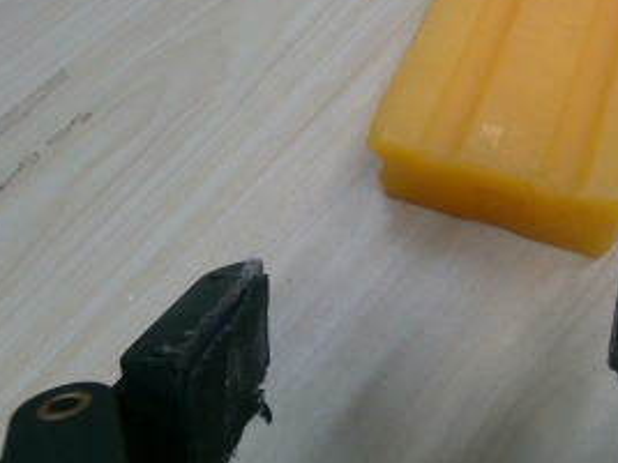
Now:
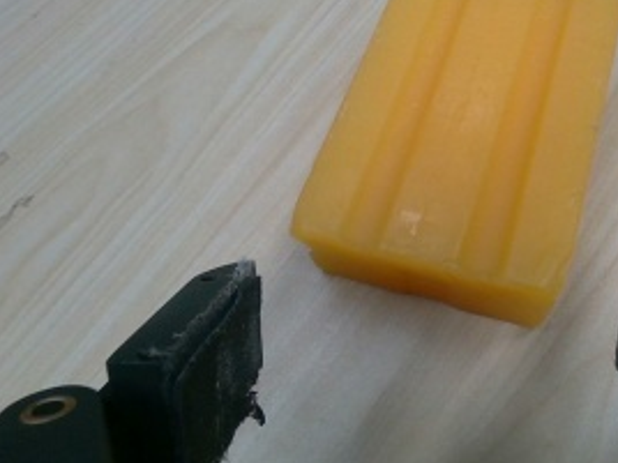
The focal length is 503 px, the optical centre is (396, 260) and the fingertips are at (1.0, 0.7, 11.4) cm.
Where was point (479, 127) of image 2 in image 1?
[559, 51]
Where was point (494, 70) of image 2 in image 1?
out of view
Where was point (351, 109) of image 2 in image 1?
[430, 30]
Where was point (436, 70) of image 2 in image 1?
out of view
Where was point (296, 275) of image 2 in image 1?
[358, 197]
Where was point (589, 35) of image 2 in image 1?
out of view
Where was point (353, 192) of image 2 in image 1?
[433, 106]
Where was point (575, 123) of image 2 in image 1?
out of view
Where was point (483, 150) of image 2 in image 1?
[563, 73]
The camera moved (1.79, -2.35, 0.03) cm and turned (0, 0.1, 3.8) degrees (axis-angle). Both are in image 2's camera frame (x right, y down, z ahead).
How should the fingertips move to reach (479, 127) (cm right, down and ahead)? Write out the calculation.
Same point in image 1: (559, 51)
Lens distortion: small
With the camera's turn undone = (559, 51) rotated by (0, -0.1, -3.8) degrees = (544, 41)
Disparity in y = 41 − 127 = -86 px
Pixels from centre = 41 − 260 = -219 px
Depth = (focal length × move down − pixels from centre × move ahead) ÷ disparity = (503 × (-2.35) − (-219) × 0.03) ÷ (-86) = (-1182.05 − (-6.57)) ÷ (-86) = -1175.48 ÷ (-86) = 13.7 cm
Right of the camera = (x − centre x) × depth ÷ focal length = (479 − 396) × 13.7 ÷ 503 = 2.3 cm
Down from the camera = (y − centre y) × depth ÷ focal length = (127 − 260) × 13.7 ÷ 503 = -3.6 cm
Offset = (right, down, depth) − fingertips = (2.3, -3.6, 13.7) − (1.0, 0.7, 11.4) = (1.3, -4.3, 2.3) cm
Between the fingers? no
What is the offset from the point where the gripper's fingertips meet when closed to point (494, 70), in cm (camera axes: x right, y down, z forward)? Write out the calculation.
Same point in image 1: out of view, so can't triangulate
Estimated depth ≈ 13.9 cm
Right of the camera = (x − centre x) × depth ÷ focal length = (494 − 396) × 13.9 ÷ 503 = 2.7 cm
Down from the camera = (y − centre y) × depth ÷ focal length = (70 − 260) × 13.9 ÷ 503 = -5.3 cm
Offset = (right, down, depth) − fingertips = (2.7, -5.3, 13.9) − (1.0, 0.7, 11.4) = (1.7, -6.0, 2.5) cm
Between the fingers? no
